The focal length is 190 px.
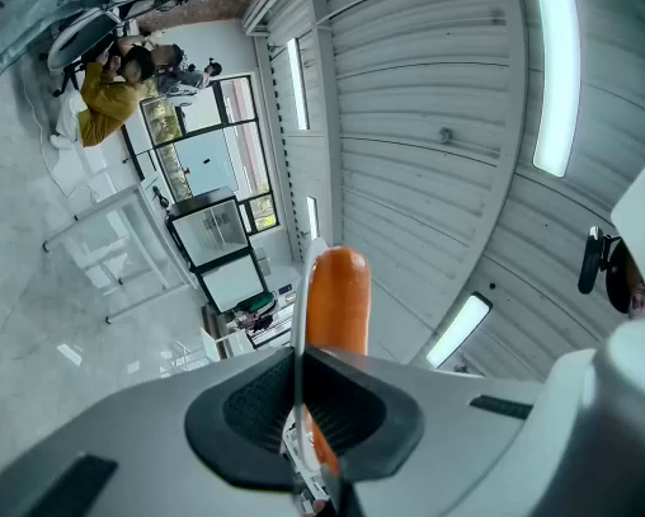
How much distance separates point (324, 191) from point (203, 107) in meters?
2.823

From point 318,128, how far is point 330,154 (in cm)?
62.6

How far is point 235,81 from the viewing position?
103.12 inches

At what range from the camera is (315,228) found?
10.125 feet

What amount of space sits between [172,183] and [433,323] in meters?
4.527

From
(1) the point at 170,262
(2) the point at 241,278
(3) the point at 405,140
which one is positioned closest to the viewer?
(1) the point at 170,262

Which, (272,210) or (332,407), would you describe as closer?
(332,407)

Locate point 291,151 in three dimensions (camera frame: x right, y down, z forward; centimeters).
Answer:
(-56.2, -207.7, 338.8)

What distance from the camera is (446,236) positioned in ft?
5.567

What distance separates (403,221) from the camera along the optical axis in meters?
2.066

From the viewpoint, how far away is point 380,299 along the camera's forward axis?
3.004 meters

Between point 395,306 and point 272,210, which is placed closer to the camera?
point 395,306

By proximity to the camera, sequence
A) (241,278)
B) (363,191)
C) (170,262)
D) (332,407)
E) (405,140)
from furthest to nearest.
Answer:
1. (363,191)
2. (405,140)
3. (241,278)
4. (170,262)
5. (332,407)

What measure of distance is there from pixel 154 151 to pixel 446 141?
4.046m

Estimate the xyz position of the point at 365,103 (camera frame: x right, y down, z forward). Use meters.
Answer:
(0.498, -1.629, 1.704)

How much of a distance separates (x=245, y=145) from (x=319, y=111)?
1938 mm

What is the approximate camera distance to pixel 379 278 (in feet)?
9.321

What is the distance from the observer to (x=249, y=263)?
1.312 meters

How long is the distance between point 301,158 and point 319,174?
593 millimetres

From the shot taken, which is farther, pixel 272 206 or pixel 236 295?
pixel 272 206

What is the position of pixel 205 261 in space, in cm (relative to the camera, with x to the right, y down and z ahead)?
(-81.0, 2.2, 117.9)

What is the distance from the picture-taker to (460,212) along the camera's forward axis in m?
1.486

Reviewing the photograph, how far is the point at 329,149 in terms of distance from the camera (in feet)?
7.300
